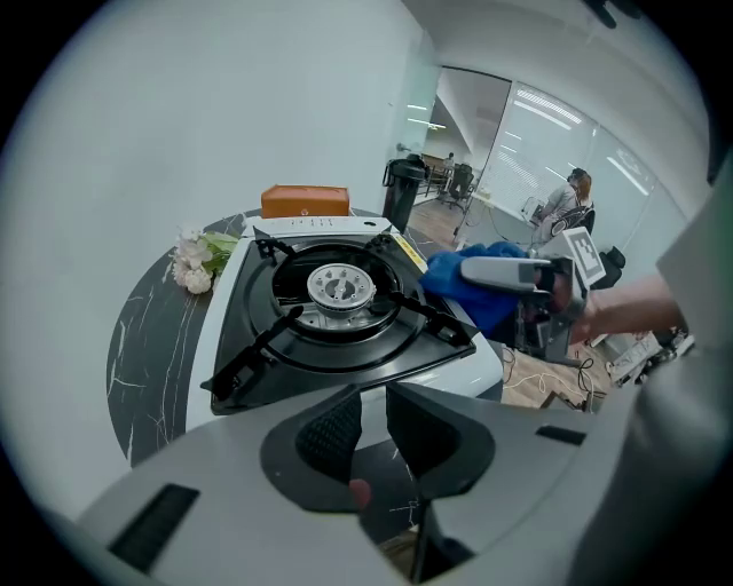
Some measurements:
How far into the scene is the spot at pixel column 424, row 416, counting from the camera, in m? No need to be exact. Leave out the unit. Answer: 0.07
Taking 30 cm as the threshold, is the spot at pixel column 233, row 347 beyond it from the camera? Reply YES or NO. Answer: NO
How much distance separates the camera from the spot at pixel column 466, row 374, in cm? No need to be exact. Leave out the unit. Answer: 12
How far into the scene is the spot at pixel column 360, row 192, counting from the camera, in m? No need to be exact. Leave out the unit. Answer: 1.46
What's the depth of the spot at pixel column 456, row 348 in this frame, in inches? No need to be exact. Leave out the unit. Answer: 5
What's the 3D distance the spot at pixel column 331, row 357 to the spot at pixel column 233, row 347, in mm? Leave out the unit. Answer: 79
